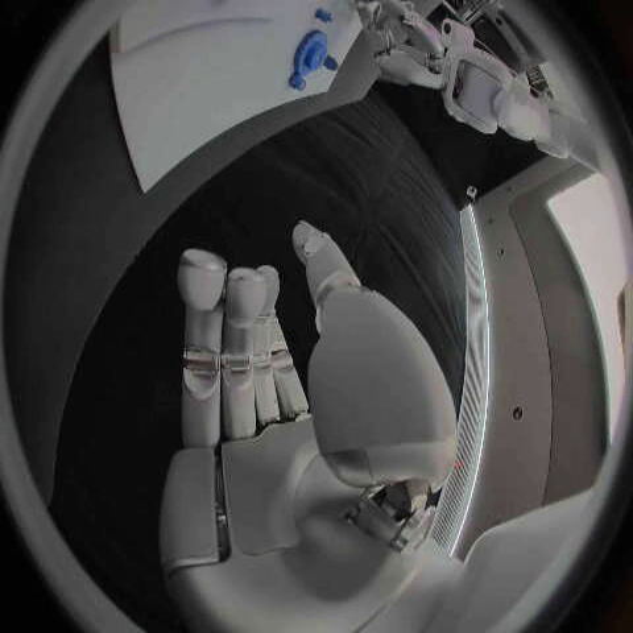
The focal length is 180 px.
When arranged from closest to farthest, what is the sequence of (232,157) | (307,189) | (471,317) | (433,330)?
1. (232,157)
2. (307,189)
3. (433,330)
4. (471,317)

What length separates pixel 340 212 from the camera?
0.84m

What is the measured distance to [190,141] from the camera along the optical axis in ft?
0.41

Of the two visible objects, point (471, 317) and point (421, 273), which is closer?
point (421, 273)

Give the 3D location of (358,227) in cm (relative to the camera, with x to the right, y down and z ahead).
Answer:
(24.5, -37.0, 87.0)

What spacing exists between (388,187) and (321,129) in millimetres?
567

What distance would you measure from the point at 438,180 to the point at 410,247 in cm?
161.4

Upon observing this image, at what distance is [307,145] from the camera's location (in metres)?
0.84

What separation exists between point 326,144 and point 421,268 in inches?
35.52

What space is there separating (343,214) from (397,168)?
3.045 ft

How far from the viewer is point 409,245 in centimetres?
105.6

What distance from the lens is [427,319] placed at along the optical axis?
1014 millimetres

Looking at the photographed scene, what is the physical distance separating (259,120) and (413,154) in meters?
2.17

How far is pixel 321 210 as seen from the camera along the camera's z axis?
78.3 centimetres

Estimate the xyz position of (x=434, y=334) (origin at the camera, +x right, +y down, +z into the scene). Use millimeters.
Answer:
(828, 99, 1027)

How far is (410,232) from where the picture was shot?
3.607ft

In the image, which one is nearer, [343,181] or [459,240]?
[343,181]

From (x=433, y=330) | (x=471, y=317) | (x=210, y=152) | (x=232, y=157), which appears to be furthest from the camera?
(x=471, y=317)

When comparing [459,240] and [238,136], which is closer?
[238,136]

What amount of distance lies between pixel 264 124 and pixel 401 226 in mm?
1108

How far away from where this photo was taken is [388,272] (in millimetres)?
909

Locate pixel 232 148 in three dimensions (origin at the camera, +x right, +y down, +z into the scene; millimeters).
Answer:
(-115, -197, 203)

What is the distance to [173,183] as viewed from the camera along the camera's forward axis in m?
0.15
